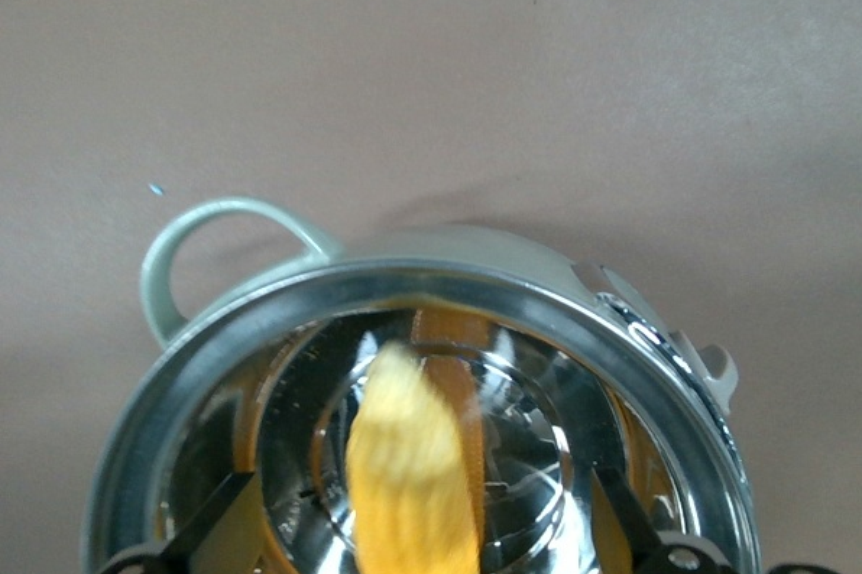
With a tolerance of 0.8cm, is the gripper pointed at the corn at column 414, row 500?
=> No.
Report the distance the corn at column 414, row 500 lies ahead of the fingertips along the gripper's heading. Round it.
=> 2cm.
